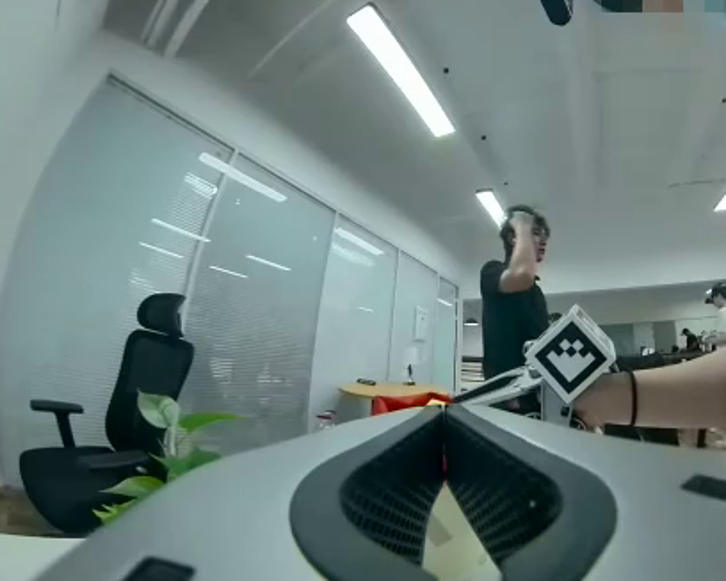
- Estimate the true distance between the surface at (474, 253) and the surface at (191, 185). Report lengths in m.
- 4.849 m.
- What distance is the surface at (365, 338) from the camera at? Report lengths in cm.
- 289.0 cm.
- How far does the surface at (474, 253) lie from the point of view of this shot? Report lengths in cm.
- 512.1 cm.
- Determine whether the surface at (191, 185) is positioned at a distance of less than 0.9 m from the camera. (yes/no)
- No.
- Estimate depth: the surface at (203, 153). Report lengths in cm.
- 177.9 cm.
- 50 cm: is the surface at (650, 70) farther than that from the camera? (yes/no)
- Yes.
